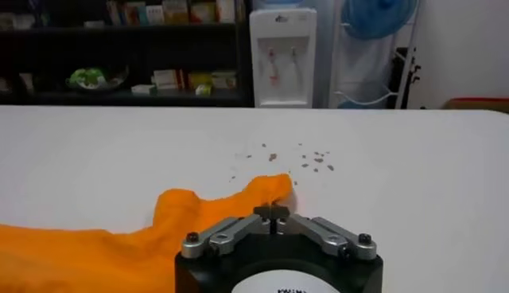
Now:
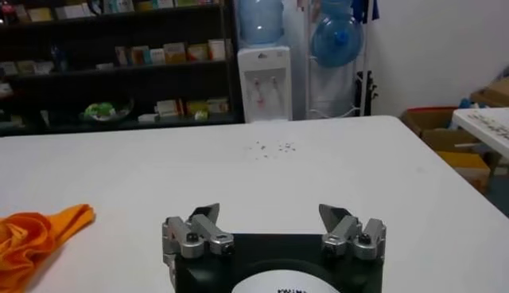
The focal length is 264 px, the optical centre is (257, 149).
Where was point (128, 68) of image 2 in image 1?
[120, 27]
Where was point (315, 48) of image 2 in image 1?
[350, 12]
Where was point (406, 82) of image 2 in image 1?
[457, 64]
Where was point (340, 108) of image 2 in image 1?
[371, 92]
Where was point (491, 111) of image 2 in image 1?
out of view
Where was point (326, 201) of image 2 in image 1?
out of view
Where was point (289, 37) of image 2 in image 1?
out of view
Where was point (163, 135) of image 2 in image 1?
[116, 121]
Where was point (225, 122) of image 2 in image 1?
[231, 103]
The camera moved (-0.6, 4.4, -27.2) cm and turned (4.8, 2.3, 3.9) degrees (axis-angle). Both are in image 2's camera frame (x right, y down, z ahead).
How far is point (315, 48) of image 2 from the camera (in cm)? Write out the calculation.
Same point in image 1: (350, 12)
Lens distortion: small
Corrected for the turn = (350, 12) rotated by (-4.8, -2.3, -3.9) degrees = (327, 35)
Parallax in y = 35 − 48 = -13 px
Pixels from centre = 35 − 149 = -114 px
Depth = (focal length × move down − pixels from centre × move ahead) ÷ parallax = (264 × 4.4 − (-114) × (-27.2)) ÷ (-13) = (1161.6 − 3100.8) ÷ (-13) = -1939.2 ÷ (-13) = 149.2 cm
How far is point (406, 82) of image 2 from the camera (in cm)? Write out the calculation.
Same point in image 1: (457, 64)
Lens distortion: small
Corrected for the turn = (457, 64) rotated by (-4.8, -2.3, -3.9) degrees = (431, 78)
Parallax in x = 431 − 406 = 25 px
Pixels from centre = 431 − 257 = 174 px
Depth = (focal length × move right − pixels from centre × move ahead) ÷ parallax = (264 × (-0.6) − 174 × (-27.2)) ÷ 25 = (-158.4 − (-4732.8)) ÷ 25 = 4574.4 ÷ 25 = 183.0 cm
